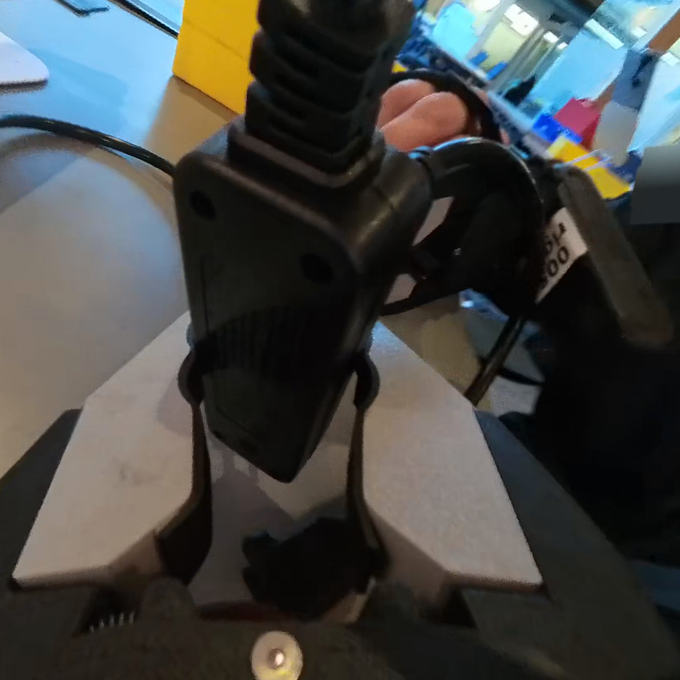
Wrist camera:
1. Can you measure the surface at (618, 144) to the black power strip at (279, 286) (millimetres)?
2937 mm
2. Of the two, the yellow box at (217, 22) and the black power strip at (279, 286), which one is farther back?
the yellow box
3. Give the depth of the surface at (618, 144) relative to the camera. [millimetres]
2479 mm
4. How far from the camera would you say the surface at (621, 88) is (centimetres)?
246.3 cm
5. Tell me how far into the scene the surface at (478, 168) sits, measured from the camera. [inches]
7.6 in
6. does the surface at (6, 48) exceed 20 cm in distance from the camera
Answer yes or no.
yes
